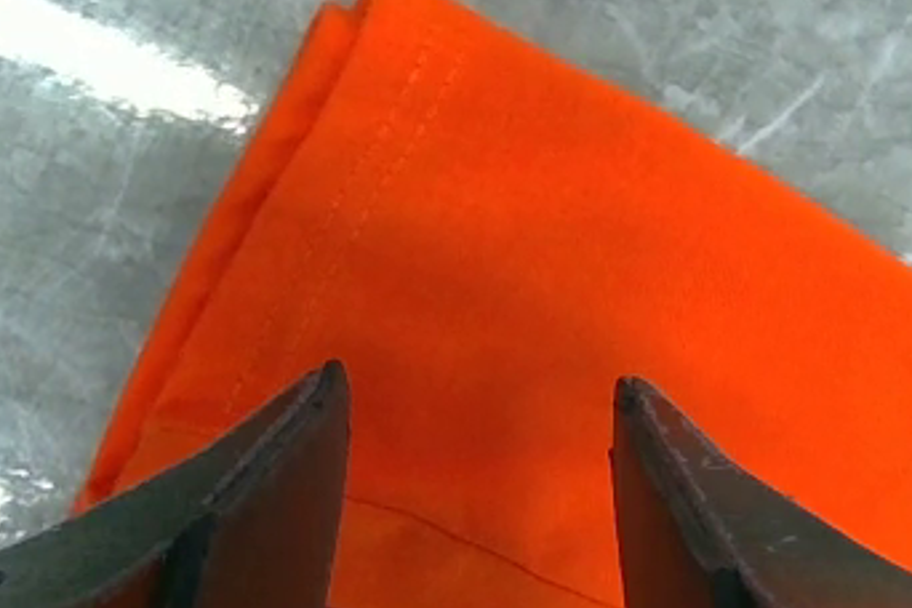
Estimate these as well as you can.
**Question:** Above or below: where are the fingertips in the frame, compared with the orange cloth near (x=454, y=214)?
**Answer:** below

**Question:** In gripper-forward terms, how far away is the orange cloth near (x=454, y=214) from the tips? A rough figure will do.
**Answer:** 6 cm

